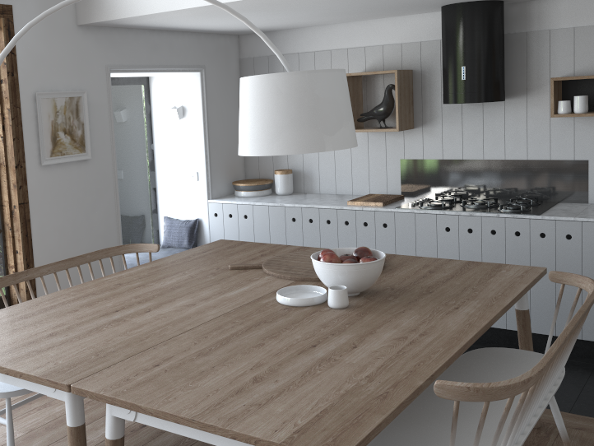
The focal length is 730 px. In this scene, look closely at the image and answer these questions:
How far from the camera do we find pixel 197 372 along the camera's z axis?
2310 millimetres

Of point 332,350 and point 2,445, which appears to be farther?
point 2,445

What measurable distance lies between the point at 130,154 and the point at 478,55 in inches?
116

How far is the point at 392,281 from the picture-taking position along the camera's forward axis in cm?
332

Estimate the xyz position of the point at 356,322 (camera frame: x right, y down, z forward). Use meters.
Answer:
(0.22, 0.37, 2.76)

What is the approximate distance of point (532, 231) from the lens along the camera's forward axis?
481cm

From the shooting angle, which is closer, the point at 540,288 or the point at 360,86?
the point at 540,288

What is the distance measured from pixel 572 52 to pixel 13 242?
154 inches

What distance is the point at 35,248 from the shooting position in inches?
181

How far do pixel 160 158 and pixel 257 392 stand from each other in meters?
4.45

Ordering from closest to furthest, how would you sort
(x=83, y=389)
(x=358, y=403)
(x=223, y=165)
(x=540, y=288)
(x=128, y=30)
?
(x=358, y=403) < (x=83, y=389) < (x=540, y=288) < (x=128, y=30) < (x=223, y=165)

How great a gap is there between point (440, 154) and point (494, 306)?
2.86m

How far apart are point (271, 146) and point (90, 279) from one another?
289 centimetres

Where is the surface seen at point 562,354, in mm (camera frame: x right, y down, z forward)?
(908, 447, 2628)

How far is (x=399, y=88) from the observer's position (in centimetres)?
541

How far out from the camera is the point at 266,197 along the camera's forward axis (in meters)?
6.16

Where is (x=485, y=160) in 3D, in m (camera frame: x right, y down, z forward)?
(1.37, -0.46, 5.45)

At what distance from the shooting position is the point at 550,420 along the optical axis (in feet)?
11.9

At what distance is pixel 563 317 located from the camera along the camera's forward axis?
4813 mm

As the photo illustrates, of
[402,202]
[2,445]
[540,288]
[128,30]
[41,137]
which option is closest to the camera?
[2,445]

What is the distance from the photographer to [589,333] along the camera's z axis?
475 cm

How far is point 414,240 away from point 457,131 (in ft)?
3.07

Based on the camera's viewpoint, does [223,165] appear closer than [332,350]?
No
